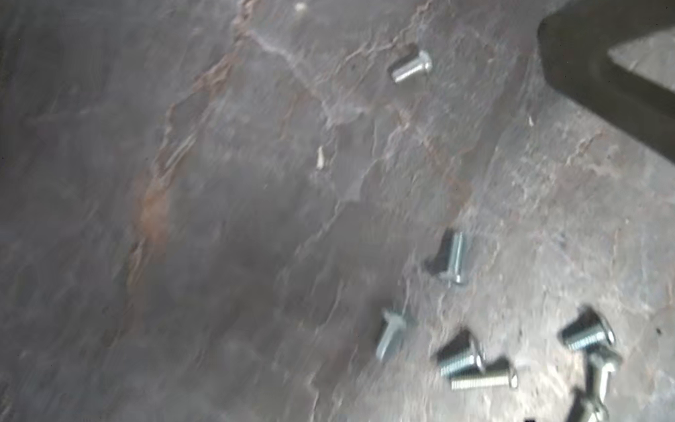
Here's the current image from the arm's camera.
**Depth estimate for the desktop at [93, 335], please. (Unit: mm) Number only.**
158

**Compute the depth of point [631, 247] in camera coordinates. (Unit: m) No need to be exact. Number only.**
0.14

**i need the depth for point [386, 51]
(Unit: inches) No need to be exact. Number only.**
6

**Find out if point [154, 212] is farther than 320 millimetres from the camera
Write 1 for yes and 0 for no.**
0

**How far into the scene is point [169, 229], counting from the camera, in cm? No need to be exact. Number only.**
16

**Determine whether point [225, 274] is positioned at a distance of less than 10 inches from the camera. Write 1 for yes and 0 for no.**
1

